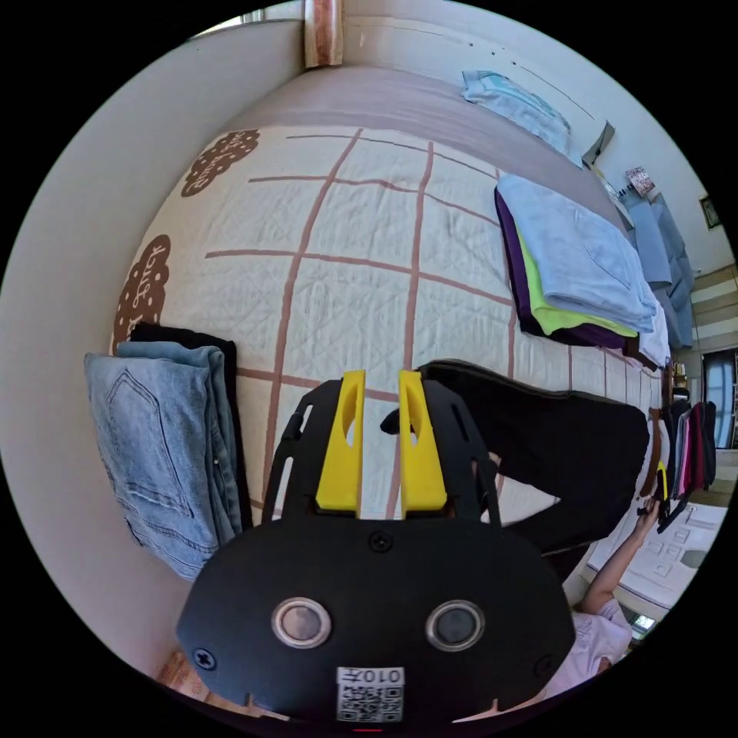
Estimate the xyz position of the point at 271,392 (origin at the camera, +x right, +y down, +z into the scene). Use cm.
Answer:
(-18.6, 3.0, 36.8)

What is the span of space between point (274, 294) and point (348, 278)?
5.75 inches

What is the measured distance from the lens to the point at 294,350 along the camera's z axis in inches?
14.79

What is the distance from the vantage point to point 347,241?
39.4cm

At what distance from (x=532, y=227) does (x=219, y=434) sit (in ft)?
2.275

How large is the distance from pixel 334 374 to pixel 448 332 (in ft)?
0.776

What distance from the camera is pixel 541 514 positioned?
0.394 meters

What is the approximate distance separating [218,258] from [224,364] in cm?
25.2

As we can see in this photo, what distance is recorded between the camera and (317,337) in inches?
15.03

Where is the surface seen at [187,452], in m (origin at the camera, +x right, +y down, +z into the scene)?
(-0.256, 0.105, 0.220)

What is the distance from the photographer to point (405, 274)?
15.93 inches

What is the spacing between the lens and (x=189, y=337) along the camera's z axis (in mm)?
330

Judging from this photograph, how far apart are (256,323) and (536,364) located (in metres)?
0.618

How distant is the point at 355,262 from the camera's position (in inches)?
15.54

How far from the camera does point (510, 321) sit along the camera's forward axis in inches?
16.65

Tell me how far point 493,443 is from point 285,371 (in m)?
0.427

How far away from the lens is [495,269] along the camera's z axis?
1.397ft

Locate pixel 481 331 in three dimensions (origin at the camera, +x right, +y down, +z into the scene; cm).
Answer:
(22.6, -9.3, 41.6)
